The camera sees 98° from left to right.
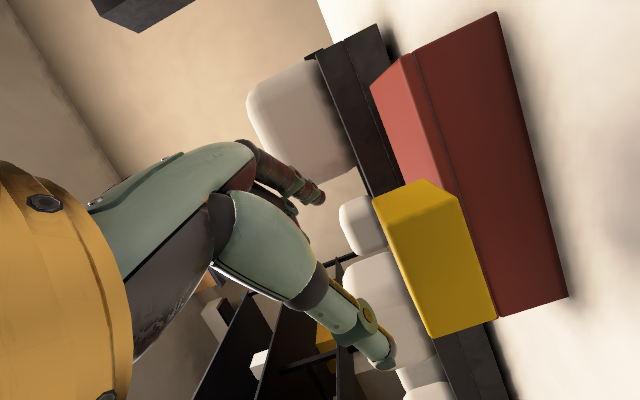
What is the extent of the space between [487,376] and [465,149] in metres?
0.439

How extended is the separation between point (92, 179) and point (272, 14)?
214.2 centimetres

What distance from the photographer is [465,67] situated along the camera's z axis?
0.484ft

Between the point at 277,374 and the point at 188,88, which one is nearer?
the point at 277,374

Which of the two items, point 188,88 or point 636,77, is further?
point 188,88

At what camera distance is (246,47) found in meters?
2.415

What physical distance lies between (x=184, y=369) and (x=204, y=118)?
7.737ft

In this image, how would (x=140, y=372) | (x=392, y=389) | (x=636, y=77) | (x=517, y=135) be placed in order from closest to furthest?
(x=636, y=77)
(x=517, y=135)
(x=392, y=389)
(x=140, y=372)

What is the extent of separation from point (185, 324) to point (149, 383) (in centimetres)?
62.6

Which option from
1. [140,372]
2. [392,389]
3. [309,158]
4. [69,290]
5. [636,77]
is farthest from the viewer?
[140,372]

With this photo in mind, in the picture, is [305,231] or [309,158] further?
[305,231]

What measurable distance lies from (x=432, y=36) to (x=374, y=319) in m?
0.217

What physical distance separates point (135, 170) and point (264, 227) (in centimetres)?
325.5

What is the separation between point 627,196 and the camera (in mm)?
112

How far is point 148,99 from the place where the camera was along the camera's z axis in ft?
8.446

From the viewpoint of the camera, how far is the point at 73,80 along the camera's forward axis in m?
2.560

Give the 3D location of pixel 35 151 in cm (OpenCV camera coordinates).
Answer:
(-217.9, -37.1, 214.3)

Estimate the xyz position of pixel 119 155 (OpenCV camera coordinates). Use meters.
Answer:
(-1.959, -0.435, 2.734)

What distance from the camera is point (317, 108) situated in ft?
1.140

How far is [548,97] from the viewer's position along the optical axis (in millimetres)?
131

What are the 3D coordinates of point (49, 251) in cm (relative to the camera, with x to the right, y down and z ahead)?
(-3.6, 0.7, 3.7)

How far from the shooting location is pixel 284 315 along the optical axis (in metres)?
2.164

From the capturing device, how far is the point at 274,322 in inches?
125.41
